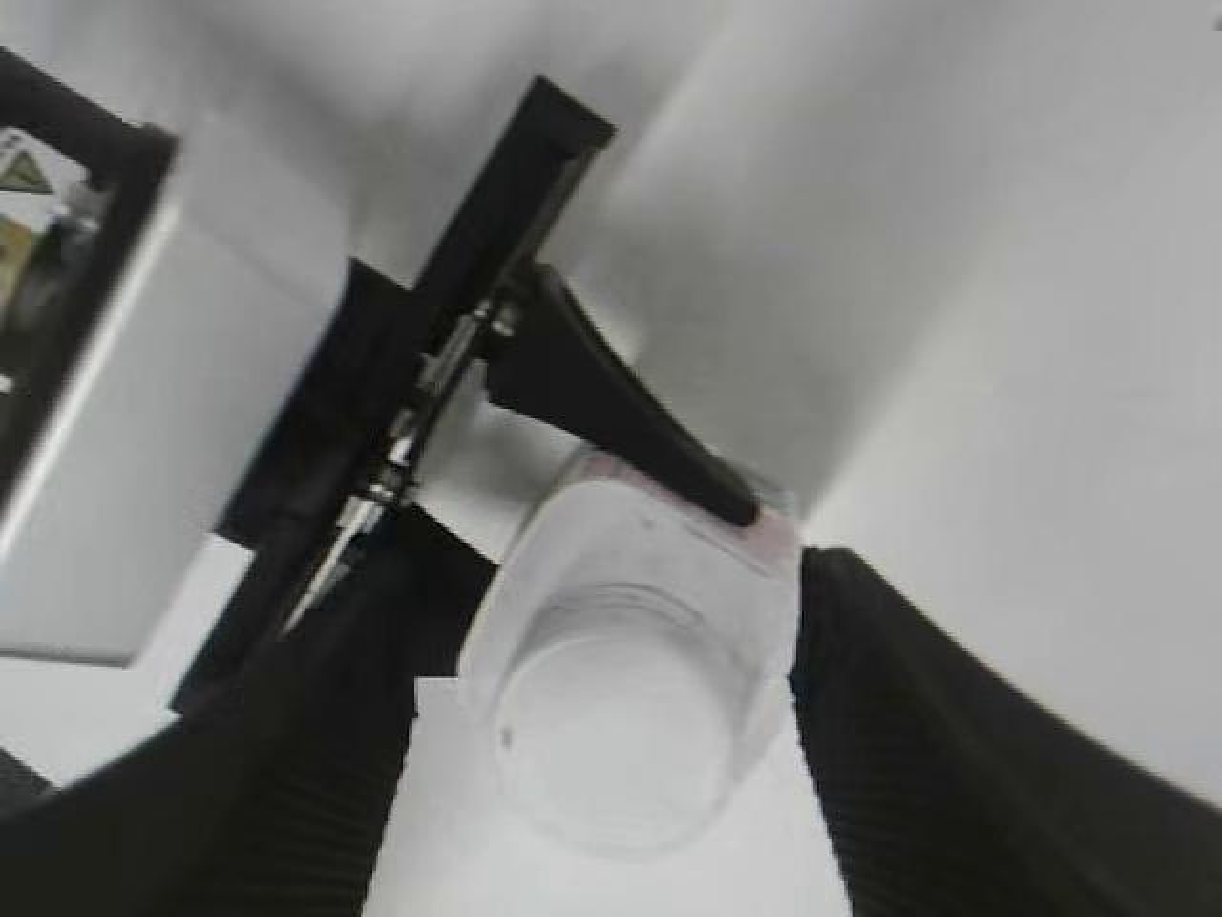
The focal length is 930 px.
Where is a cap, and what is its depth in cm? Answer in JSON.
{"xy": [623, 734], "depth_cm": 14.3}
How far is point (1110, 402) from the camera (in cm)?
24.2
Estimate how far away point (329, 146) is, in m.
0.267
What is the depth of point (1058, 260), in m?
0.237
